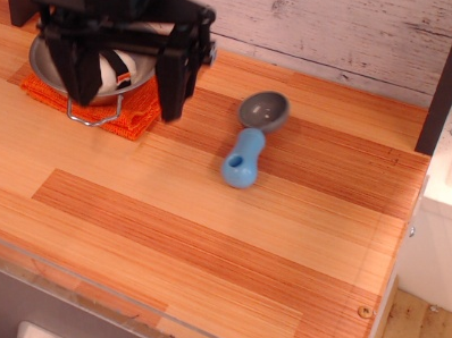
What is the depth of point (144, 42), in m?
0.36
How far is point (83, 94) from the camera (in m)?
0.40
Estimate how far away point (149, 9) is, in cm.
34.5
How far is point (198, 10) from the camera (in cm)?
34.1
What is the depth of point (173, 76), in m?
0.35
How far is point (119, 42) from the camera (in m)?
0.36
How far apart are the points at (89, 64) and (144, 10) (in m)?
0.06
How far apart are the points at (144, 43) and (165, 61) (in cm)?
1.8
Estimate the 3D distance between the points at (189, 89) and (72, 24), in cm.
7.4
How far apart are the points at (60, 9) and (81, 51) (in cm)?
2.5
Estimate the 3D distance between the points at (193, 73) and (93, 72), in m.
0.06
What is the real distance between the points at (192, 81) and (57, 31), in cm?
7.9
